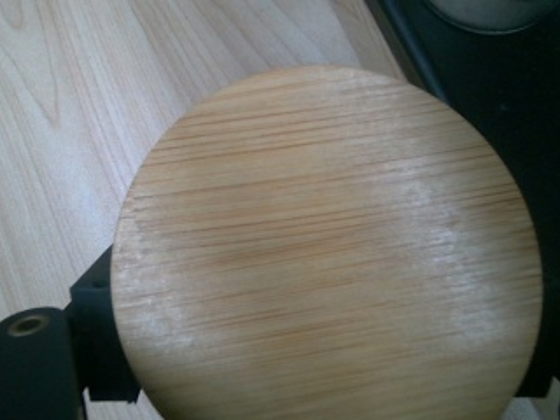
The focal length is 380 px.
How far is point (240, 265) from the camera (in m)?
0.055
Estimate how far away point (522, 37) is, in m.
0.146
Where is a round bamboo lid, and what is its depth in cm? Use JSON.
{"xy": [326, 244], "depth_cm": 5.5}
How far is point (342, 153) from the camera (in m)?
0.058
